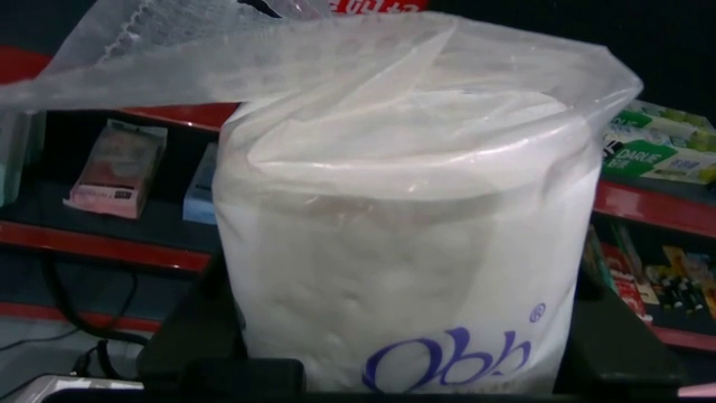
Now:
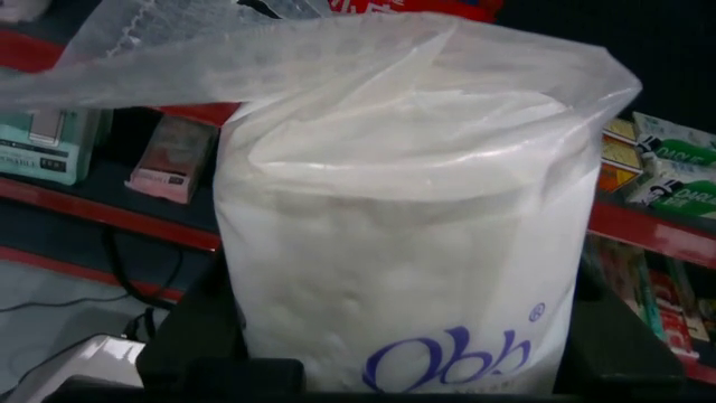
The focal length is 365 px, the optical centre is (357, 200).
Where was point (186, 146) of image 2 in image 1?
[131, 158]
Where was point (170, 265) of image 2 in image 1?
[124, 291]
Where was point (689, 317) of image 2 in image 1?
[640, 284]
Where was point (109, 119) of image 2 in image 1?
[40, 134]
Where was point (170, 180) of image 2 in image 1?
[116, 195]
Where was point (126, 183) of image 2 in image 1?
[66, 201]
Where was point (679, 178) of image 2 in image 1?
[619, 139]
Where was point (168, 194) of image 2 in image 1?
[114, 210]
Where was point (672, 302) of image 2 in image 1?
[624, 272]
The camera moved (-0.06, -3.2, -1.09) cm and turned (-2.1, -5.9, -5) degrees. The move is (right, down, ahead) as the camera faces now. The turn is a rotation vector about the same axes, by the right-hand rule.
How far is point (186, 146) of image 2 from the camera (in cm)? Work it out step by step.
Same point in image 1: (131, 158)
Lens distortion: small
Without the rotation = (131, 158) rotated by (2.1, 5.9, 5) degrees = (184, 130)
Parallax in y = 130 - 146 = -16 px
Pixels from centre = 130 - 200 = -70 px
Depth = (focal length × move down - pixels from centre × move ahead) / parallax = (365 × (-3.2) - (-70) × (-1.09)) / (-16) = (-1168 - 76.3) / (-16) = -1244.3 / (-16) = 77.8 cm
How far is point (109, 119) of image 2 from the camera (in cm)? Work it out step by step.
Same point in image 1: (40, 134)
Lens distortion: small
Without the rotation = (40, 134) rotated by (2.1, 5.9, 5) degrees = (105, 102)
Parallax in y = 102 - 119 = -17 px
Pixels from centre = 102 - 200 = -98 px
Depth = (focal length × move down - pixels from centre × move ahead) / parallax = (365 × (-3.2) - (-98) × (-1.09)) / (-17) = (-1168 - 106.82) / (-17) = -1274.82 / (-17) = 75.0 cm
